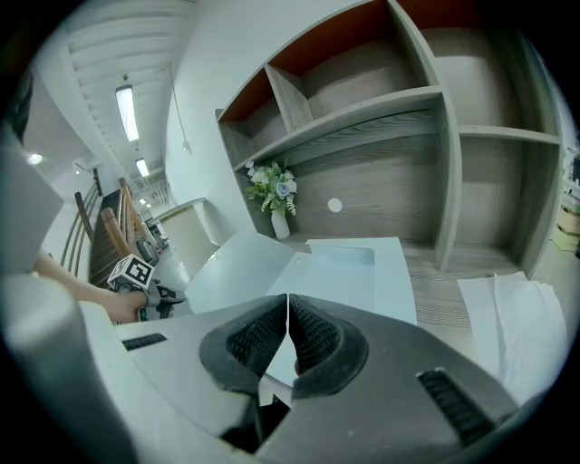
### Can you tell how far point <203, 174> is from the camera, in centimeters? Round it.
106 cm

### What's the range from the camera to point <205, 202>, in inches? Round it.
53 in

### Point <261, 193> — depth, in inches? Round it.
18 in

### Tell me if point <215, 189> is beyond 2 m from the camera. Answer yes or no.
no

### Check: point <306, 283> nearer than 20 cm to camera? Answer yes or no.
no

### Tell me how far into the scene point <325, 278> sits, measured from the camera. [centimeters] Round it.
31 cm

